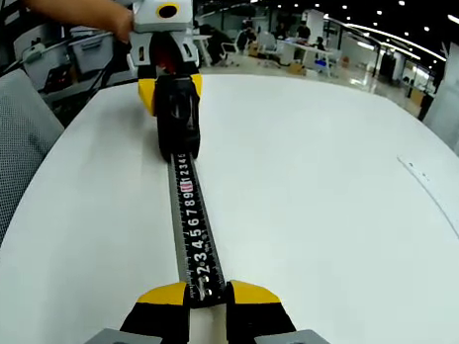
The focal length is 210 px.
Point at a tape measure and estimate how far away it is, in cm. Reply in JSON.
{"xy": [199, 262], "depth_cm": 12.9}
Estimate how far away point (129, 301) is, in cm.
11.7
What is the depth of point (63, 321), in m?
0.095
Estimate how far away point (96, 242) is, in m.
0.149
